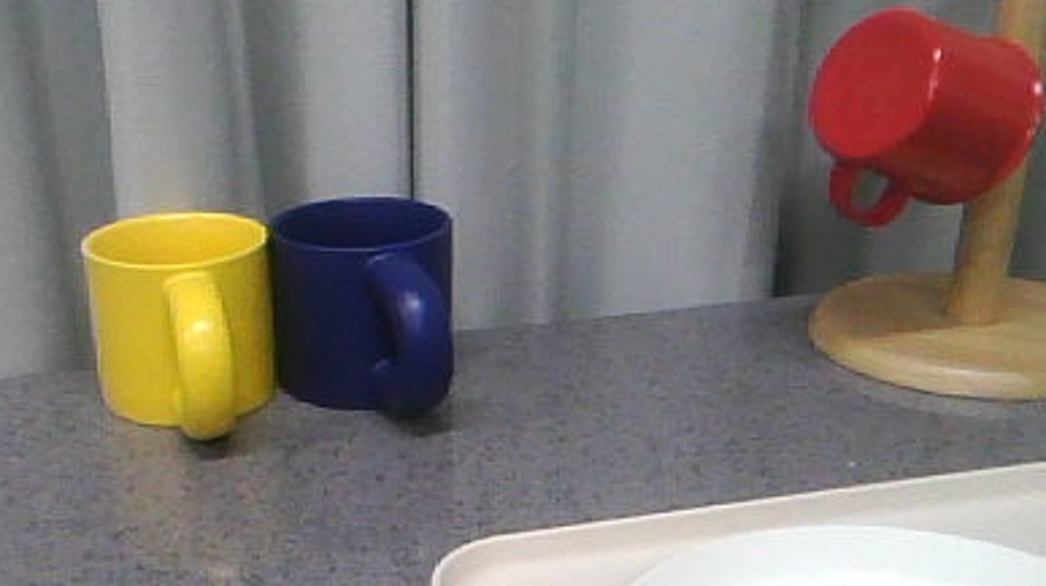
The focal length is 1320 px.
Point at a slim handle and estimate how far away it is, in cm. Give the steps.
Pixel: (198, 309)
Edge pixels: (194, 273), (211, 436)
Apparent size = sqrt((211 - 194)**2 + (436 - 273)**2) = 164 px
Physical size ~ 7.3 cm
Distance from the camera = focal length * physical size / apparent size = 1320 * 7.3 / 164 = 58.8 cm
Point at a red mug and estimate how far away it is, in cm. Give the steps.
Pixel: (931, 103)
Edge pixels: (904, 9), (951, 200)
Apparent size = sqrt((951 - 904)**2 + (200 - 9)**2) = 197 px
Physical size ~ 8.7 cm
Distance from the camera = focal length * physical size / apparent size = 1320 * 8.7 / 197 = 58.3 cm
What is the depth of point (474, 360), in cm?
68.7
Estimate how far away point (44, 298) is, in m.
0.69
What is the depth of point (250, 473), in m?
0.58
